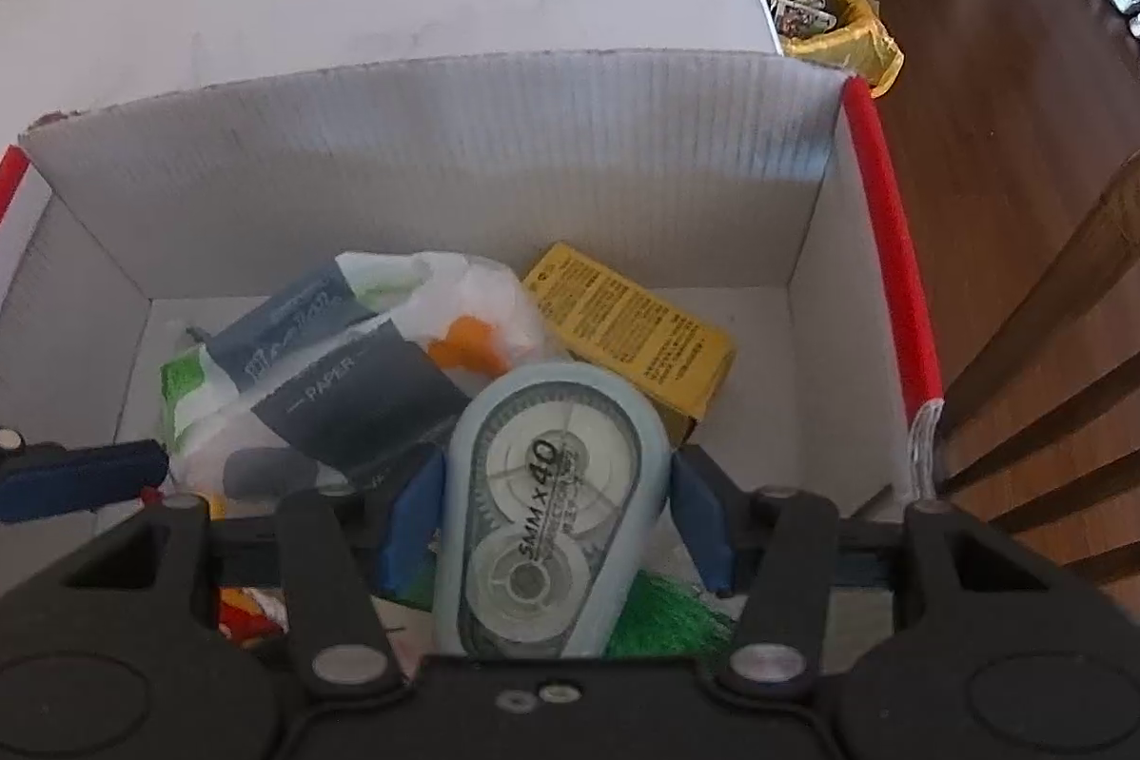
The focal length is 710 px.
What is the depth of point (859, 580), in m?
0.086
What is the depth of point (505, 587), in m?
0.121
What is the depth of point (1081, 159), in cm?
123.9
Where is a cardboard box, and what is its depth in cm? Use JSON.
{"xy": [732, 185], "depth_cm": 21.3}
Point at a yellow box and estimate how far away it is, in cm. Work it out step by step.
Position in the image: (611, 321)
Edge pixels: (547, 252), (711, 399)
Size in pixels = √((711 - 547)² + (399 - 252)²) = 220 px
Physical size ≈ 7.3 cm
Depth = focal length · physical size / size in pixels = 710 · 7.3 / 220 = 23.6 cm
